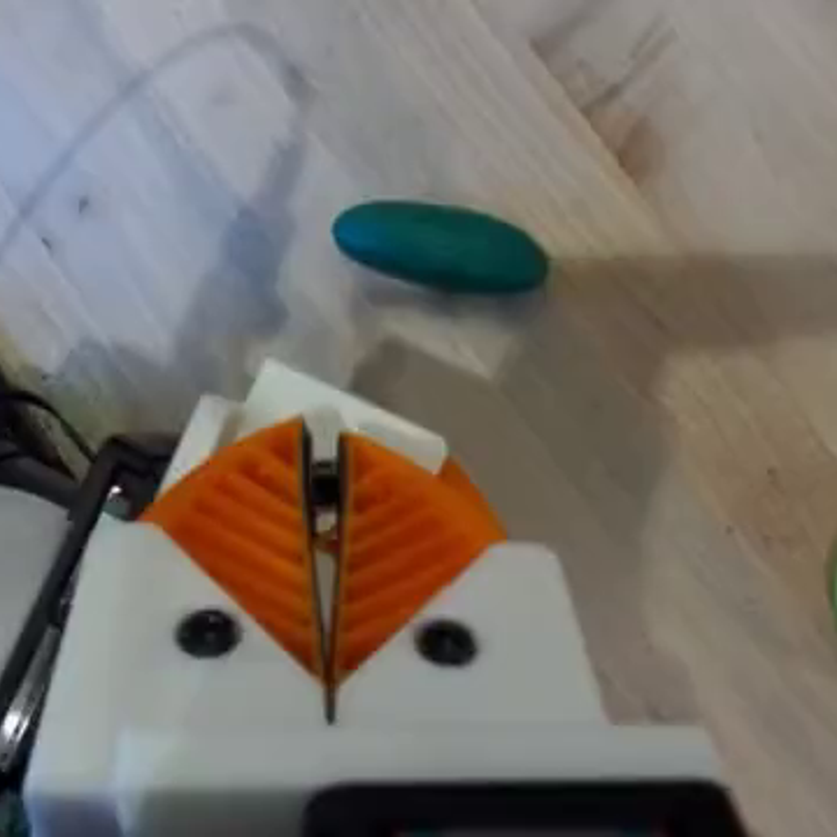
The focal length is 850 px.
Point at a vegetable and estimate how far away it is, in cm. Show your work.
Pixel: (440, 242)
Edge pixels: (330, 228), (546, 264)
Span in the image = sqrt((546 - 330)^2 + (264 - 228)^2) = 219 px
Physical span: about 9.0 cm
Depth = focal length * physical span / span in the image = 850 * 9.0 / 219 = 34.9 cm
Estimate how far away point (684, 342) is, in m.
0.352
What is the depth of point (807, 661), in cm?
35.6
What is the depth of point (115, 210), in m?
0.404
